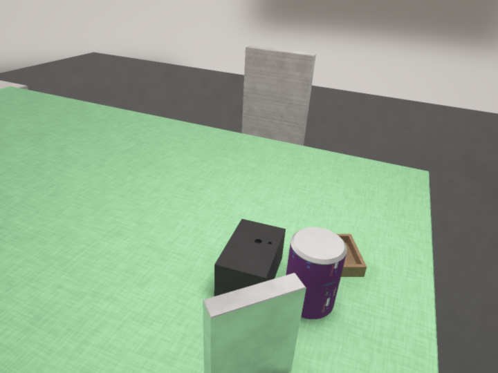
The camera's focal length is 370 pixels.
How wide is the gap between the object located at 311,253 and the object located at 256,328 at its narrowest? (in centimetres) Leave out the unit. 6.5
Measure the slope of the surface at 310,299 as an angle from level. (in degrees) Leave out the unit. 90
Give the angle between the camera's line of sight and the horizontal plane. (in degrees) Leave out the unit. 30
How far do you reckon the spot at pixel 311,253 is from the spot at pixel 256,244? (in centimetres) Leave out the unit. 10.9
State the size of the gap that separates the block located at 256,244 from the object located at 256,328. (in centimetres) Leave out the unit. 7.4
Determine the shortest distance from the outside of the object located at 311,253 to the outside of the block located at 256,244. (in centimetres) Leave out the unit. 2.0
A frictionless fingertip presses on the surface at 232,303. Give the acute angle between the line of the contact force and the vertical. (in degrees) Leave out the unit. 0
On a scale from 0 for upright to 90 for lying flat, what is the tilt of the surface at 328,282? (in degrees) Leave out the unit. 0
